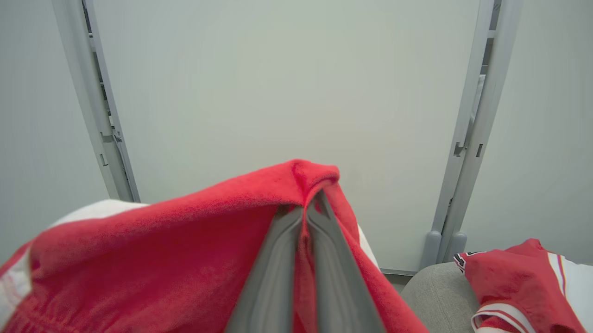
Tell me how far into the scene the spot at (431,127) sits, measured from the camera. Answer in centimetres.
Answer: About 56.5 centimetres.
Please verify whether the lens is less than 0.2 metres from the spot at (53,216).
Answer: no
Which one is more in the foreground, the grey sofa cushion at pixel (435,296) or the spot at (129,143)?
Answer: The grey sofa cushion at pixel (435,296) is closest.
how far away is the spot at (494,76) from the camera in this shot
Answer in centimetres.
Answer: Looks like 50.6 centimetres.
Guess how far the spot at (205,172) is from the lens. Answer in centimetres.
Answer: Around 70.7 centimetres.
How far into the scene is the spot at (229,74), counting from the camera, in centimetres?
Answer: Somewhere near 59.2 centimetres.
